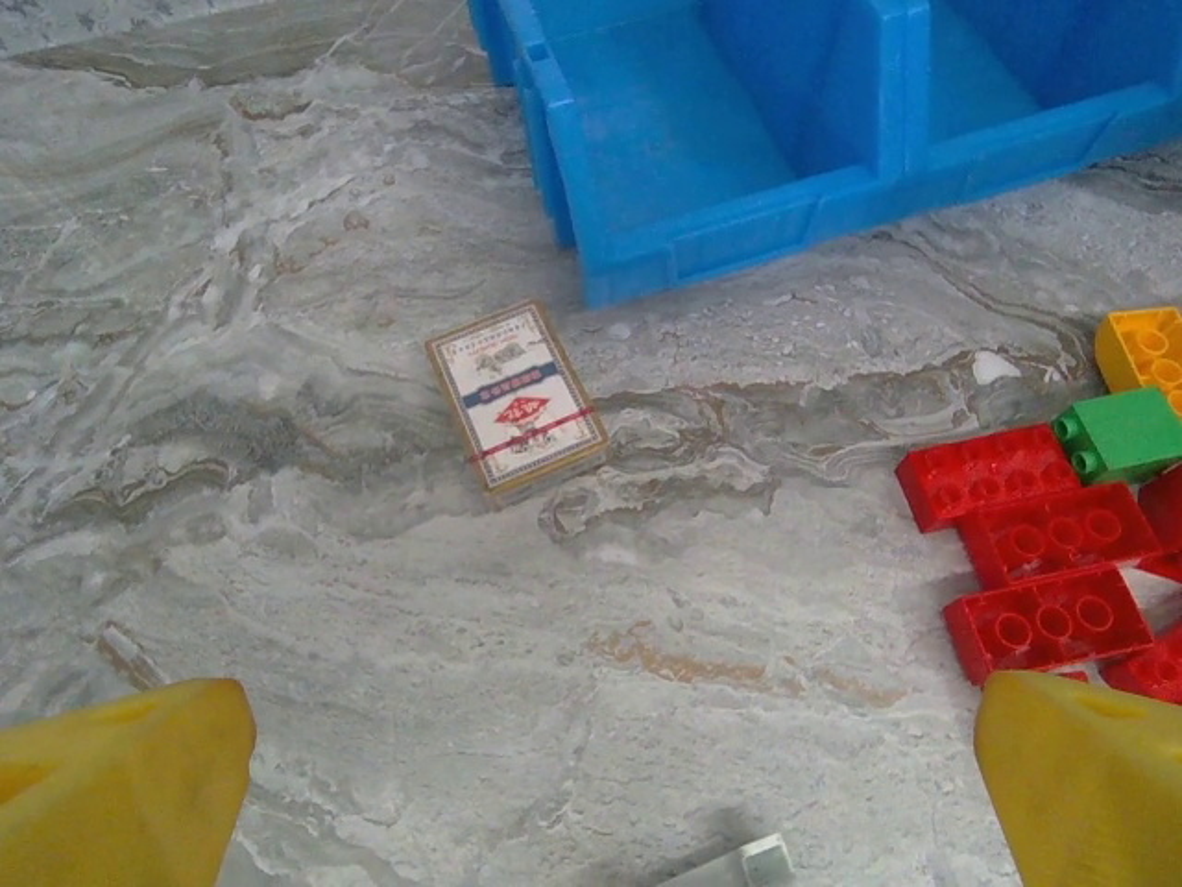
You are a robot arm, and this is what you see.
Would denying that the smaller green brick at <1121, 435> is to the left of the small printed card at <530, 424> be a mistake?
No
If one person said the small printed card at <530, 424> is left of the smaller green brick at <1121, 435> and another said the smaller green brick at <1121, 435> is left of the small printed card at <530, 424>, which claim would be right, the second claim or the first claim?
The first claim
